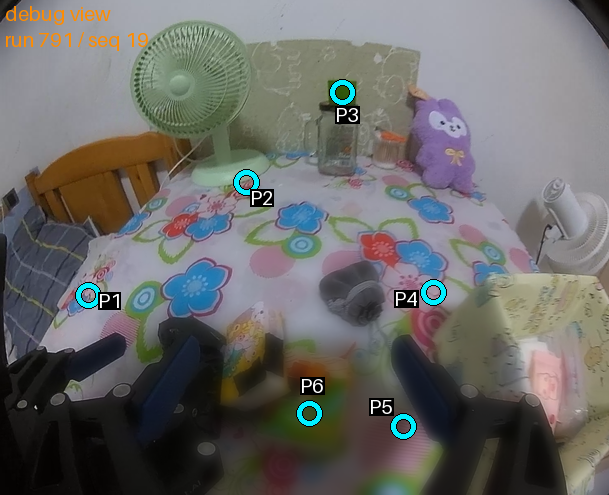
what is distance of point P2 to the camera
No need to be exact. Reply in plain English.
The camera is separated from point P2 by 470 millimetres.
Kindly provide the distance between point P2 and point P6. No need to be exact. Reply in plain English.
A straight line from point P2 to point P6 would be 416 millimetres long.
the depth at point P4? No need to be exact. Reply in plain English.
From where the picture was taken, point P4 is about 253 millimetres away.
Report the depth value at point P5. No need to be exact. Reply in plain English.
Relative to the camera, point P5 sits at a depth of 149 millimetres.
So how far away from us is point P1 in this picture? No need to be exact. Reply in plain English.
From where the picture was taken, point P1 is about 251 millimetres away.
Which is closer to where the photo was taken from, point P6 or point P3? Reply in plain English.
Looking at point P6 and point P3, what sits nearer the lens is point P6.
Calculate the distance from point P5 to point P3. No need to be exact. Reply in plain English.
The direct distance between point P5 and point P3 works out to 468 millimetres.
